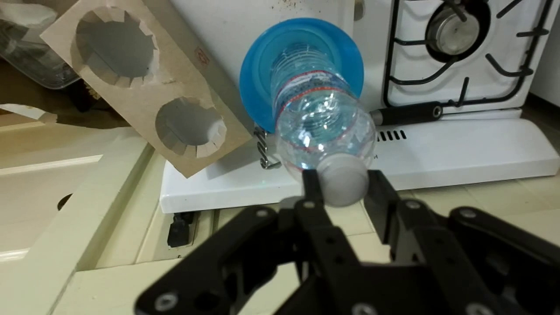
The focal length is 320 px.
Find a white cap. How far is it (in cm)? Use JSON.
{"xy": [341, 169], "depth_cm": 15.9}
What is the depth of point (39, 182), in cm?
87.7
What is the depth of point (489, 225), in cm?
11.2
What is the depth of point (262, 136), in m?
0.456
